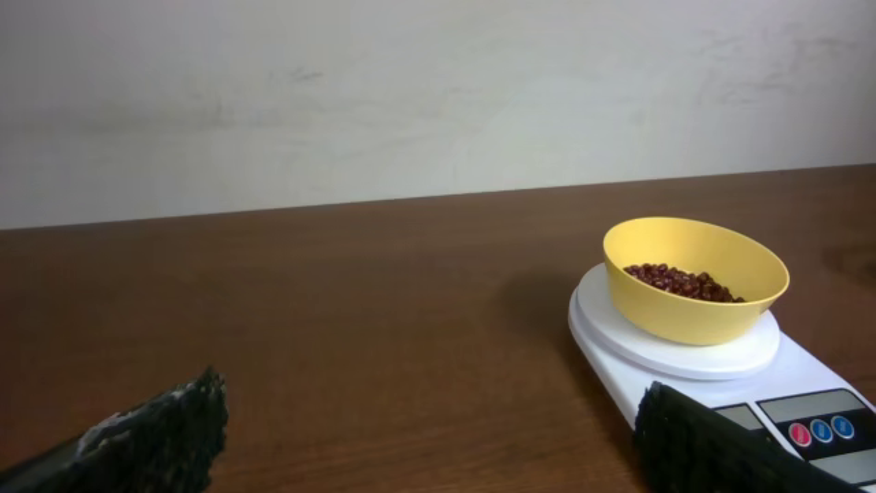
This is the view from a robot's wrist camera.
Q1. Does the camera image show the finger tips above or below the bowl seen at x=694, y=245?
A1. below

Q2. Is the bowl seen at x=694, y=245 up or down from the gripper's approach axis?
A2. down

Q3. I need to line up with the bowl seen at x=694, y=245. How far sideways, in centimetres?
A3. 21.1 centimetres to the right

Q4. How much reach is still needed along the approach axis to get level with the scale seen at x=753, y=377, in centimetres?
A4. 15.8 centimetres

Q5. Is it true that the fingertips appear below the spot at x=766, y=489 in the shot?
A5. no

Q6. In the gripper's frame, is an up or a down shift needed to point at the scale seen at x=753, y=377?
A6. down

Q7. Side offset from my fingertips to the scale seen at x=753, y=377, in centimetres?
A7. 21.3 centimetres to the right

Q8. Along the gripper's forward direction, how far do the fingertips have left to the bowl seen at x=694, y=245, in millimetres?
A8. 258 millimetres

